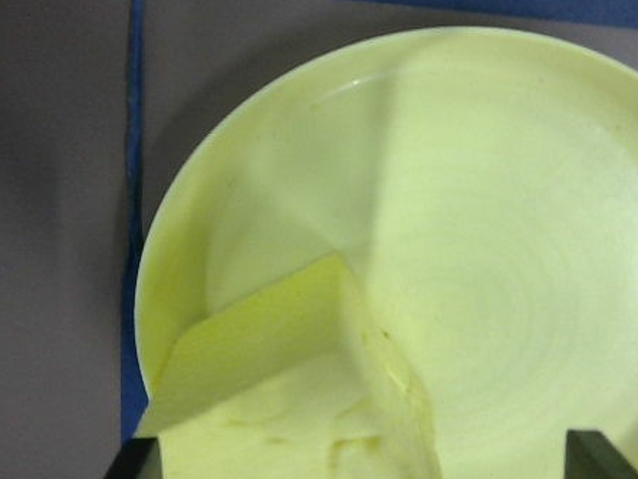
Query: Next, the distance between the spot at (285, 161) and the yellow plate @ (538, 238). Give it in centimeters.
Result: 8.9 centimeters.
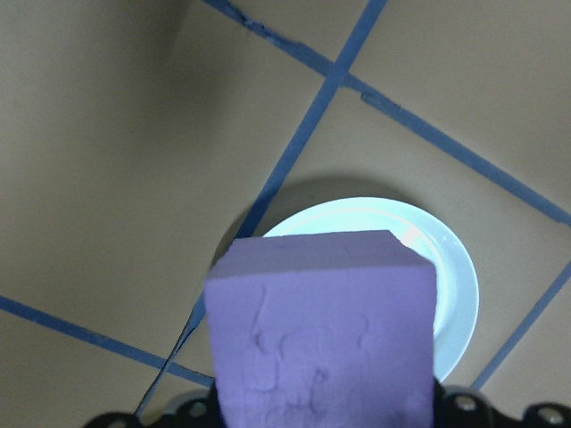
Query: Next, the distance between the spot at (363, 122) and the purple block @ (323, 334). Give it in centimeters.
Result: 19.1 centimeters.
